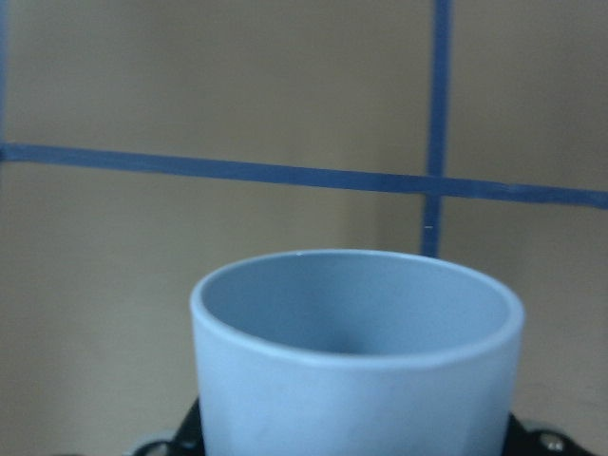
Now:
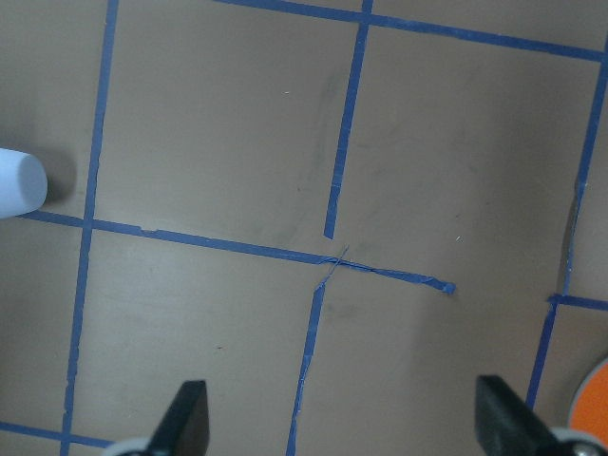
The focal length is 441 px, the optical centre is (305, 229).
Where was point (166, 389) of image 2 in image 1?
out of view
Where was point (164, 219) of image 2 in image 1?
out of view
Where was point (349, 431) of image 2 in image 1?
out of view
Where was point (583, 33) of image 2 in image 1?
out of view
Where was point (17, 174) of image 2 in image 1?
out of view
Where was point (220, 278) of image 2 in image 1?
out of view
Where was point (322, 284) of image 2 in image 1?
out of view
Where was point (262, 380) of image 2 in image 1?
out of view
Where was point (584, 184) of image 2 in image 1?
out of view
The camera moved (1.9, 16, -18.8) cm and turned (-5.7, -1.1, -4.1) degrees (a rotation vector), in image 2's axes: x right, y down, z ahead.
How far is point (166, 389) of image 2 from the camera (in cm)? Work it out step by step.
Match in image 1: out of view, so can't triangulate
Estimated depth ~ 46.7 cm
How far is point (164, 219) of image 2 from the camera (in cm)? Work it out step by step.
Match in image 1: out of view, so can't triangulate
Estimated depth ~ 44.8 cm
